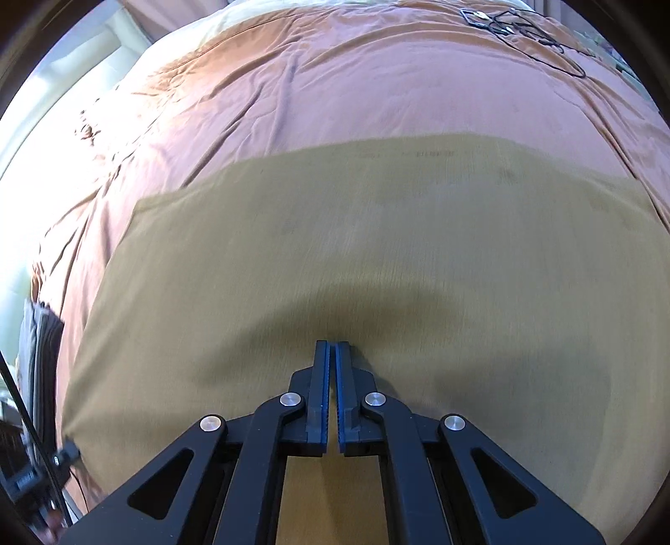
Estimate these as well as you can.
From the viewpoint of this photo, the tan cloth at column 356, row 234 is 140 millimeters away.
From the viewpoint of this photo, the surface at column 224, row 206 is 187 millimeters away.
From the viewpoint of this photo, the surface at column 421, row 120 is 180 millimeters away.
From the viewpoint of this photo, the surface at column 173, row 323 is 158 millimeters away.
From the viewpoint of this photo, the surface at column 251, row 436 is 61 millimeters away.
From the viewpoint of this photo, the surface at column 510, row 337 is 99 millimeters away.
